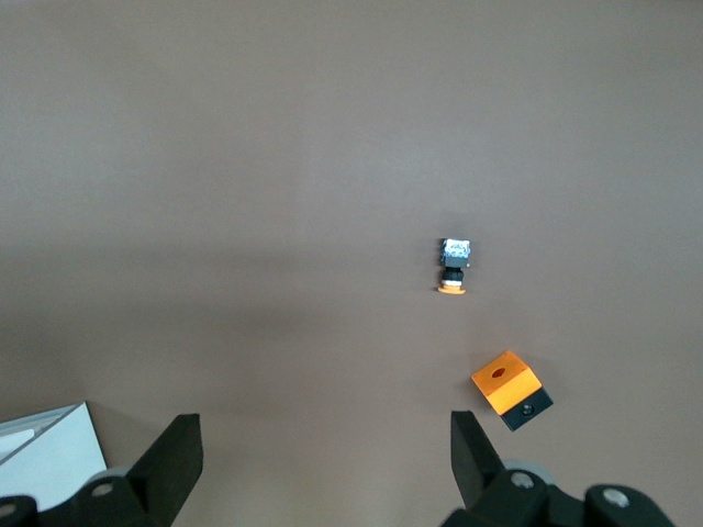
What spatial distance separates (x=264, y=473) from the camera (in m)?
0.66

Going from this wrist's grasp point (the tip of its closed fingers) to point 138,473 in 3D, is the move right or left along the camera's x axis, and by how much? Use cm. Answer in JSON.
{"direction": "left", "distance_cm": 4.7}

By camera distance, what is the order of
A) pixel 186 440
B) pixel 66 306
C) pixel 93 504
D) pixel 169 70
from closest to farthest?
pixel 93 504, pixel 186 440, pixel 169 70, pixel 66 306

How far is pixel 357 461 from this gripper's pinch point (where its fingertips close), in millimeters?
558

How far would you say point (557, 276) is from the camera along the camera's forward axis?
0.63 metres

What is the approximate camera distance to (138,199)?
60.3 cm

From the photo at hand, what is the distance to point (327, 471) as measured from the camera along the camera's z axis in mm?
665

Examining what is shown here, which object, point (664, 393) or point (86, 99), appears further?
point (664, 393)

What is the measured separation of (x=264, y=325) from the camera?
2.071ft

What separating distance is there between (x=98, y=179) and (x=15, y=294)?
214 millimetres

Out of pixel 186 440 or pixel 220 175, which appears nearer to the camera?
pixel 186 440

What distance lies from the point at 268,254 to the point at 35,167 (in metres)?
0.35

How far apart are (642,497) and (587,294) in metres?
0.61

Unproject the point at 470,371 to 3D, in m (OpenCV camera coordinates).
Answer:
(0.177, 0.162, 0.645)

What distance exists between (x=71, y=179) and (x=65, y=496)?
0.43 m

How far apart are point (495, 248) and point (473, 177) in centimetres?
10.9

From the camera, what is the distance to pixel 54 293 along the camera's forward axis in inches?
24.41

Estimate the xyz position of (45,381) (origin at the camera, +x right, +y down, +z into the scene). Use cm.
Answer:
(-46.8, 17.6, 63.8)

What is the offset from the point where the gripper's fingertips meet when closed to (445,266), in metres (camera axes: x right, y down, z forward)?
(0.140, -0.058, 0.438)

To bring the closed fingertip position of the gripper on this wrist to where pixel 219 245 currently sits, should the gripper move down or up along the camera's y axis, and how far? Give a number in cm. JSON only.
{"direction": "up", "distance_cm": 8.8}

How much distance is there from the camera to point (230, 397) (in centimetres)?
64.6

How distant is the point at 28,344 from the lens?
24.78 inches

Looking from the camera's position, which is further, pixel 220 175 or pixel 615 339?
pixel 615 339

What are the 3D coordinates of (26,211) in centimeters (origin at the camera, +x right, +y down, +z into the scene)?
(-46.9, -7.7, 60.3)

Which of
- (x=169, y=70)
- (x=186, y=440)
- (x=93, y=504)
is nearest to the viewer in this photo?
(x=93, y=504)

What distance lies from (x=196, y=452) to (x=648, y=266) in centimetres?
69.0

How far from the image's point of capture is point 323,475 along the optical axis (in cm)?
66.6
